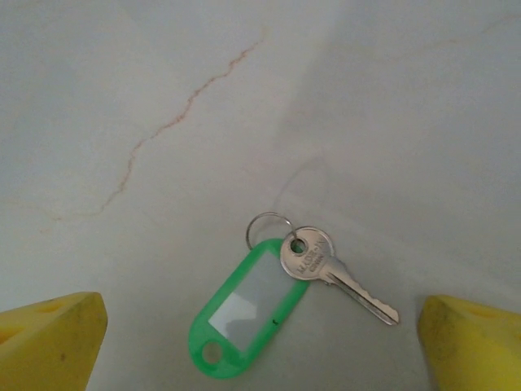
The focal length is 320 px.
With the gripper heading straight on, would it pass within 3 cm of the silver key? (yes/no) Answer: Yes
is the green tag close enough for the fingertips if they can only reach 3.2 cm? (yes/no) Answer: Yes
